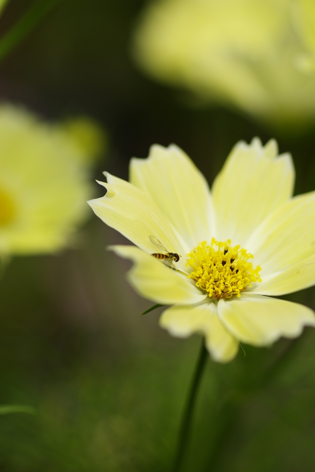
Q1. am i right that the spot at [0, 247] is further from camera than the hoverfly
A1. Yes

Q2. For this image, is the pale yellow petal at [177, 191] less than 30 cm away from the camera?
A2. Yes

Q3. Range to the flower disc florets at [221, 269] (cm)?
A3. ~13.3 cm

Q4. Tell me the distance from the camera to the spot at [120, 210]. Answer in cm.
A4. ~12.1 cm

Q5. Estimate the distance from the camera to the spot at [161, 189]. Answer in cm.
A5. ~13.7 cm

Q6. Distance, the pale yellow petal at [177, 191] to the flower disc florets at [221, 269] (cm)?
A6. ~1.7 cm

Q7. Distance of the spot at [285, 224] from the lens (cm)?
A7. ~13.4 cm

